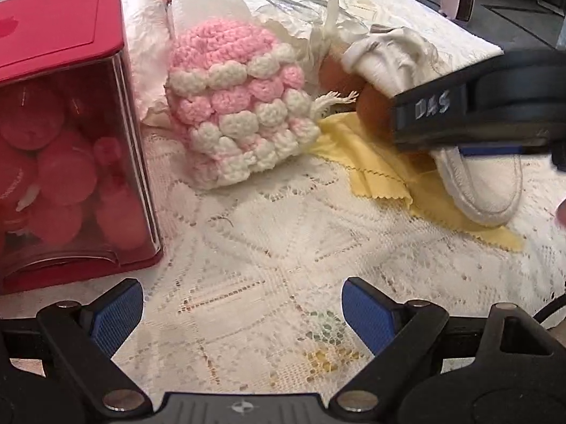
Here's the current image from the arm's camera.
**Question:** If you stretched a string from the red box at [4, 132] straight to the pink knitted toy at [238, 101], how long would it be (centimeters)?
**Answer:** ~12.5 cm.

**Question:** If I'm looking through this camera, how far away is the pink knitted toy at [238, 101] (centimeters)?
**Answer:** ~21.6 cm.

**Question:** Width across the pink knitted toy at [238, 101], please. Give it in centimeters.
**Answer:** ~8.1 cm.

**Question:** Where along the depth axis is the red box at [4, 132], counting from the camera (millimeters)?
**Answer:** ~131 mm.

